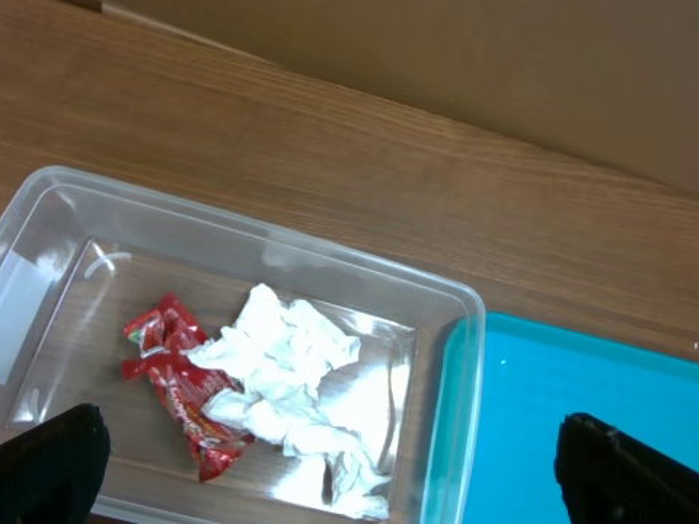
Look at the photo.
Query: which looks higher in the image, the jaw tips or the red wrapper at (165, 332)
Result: the red wrapper at (165, 332)
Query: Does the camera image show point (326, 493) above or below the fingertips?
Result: below
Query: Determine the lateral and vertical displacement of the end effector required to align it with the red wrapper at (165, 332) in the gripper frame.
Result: left 0.126 m and down 0.129 m
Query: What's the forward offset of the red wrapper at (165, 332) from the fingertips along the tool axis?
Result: ~0.222 m
